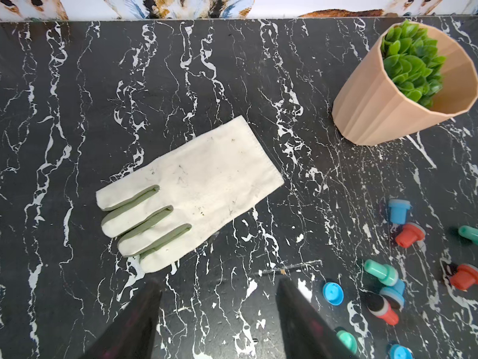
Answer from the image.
Question: Am I, at my fingertips, closer than 0.6m to the blue cap at [332, 288]? Yes or no?
Answer: Yes

Question: How distant is the potted plant at [383, 108] from the gripper fingertips? A rough figure will do.
Answer: Something like 0.30m.

Question: How far forward is the white gardening glove at [201, 184], measured from the fingertips along where the gripper points? A rough figure will do.
Answer: Still 0.20m.

Question: How far does the white gardening glove at [201, 184] sit to either side of the jaws? A rough figure will do.
Answer: 0.03m to the left or so.

